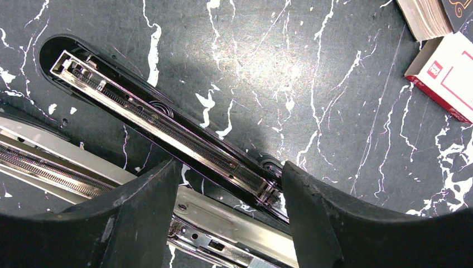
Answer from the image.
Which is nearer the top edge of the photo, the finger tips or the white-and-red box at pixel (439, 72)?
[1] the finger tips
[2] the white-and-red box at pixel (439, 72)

2

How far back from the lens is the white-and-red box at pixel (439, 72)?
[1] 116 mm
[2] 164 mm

2

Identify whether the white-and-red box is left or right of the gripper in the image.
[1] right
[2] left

1

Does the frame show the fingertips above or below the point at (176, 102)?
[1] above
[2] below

2

